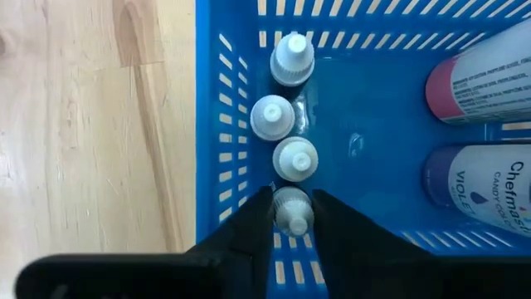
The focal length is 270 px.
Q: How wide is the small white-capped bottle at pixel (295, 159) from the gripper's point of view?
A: Best guess: 0.016 metres.
